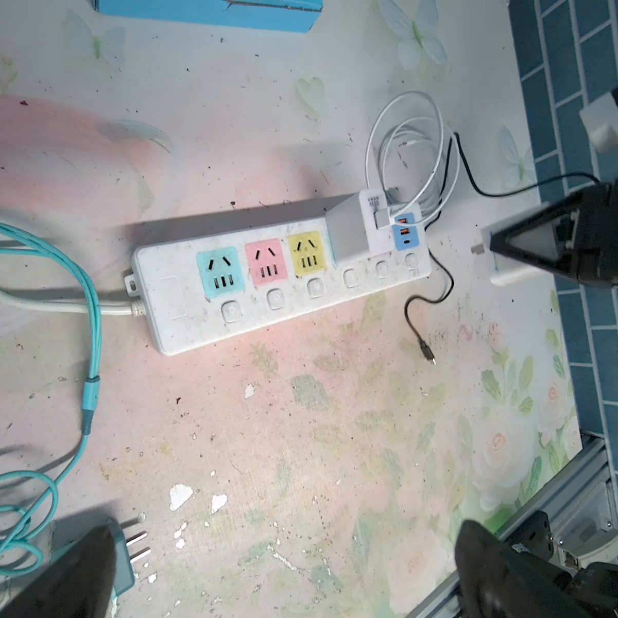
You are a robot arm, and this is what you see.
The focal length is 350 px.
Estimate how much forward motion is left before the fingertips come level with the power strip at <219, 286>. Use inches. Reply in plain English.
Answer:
The axial distance from the jaws to the power strip at <219, 286> is 7.7 inches.
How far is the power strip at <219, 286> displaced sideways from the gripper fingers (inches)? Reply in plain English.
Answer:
The lateral offset of the power strip at <219, 286> from the gripper fingertips is 2.0 inches to the left.
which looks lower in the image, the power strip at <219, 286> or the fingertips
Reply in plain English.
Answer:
In the image, the fingertips appear lower than the power strip at <219, 286>.
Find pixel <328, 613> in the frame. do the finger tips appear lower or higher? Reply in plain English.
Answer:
In the frame, the finger tips appear higher than pixel <328, 613>.
